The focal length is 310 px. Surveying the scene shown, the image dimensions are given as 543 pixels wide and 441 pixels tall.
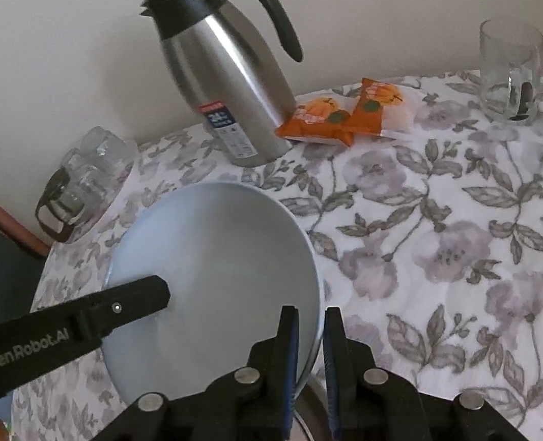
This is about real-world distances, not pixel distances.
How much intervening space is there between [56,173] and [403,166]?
655mm

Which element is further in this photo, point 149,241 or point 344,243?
point 344,243

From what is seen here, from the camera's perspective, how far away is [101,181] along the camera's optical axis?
0.542 metres

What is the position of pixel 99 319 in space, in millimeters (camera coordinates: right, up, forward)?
(-71, -39, 109)

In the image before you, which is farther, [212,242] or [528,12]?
[528,12]

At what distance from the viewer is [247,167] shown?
443 mm

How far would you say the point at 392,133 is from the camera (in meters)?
0.336

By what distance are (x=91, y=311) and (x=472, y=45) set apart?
554 millimetres

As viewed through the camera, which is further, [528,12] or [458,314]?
[528,12]

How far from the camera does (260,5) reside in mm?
394

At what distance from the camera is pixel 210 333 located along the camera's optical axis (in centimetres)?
15.1

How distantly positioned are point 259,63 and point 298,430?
37.2cm

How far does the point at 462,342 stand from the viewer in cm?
20.8

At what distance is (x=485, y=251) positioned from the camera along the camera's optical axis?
0.237 metres

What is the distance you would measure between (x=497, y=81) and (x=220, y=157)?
409 millimetres

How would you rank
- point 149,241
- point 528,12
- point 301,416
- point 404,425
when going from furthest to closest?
1. point 528,12
2. point 301,416
3. point 149,241
4. point 404,425

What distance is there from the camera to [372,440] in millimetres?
59

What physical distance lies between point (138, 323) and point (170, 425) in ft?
0.334

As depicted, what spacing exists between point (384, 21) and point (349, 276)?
0.378 meters

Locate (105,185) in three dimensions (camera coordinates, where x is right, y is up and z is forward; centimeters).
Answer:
(-32.8, 7.0, 55.2)

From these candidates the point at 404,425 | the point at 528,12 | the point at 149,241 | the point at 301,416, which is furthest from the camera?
the point at 528,12

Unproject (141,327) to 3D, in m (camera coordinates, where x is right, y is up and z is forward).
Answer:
(-0.070, -0.056, 0.150)

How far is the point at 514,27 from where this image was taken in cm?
22.5
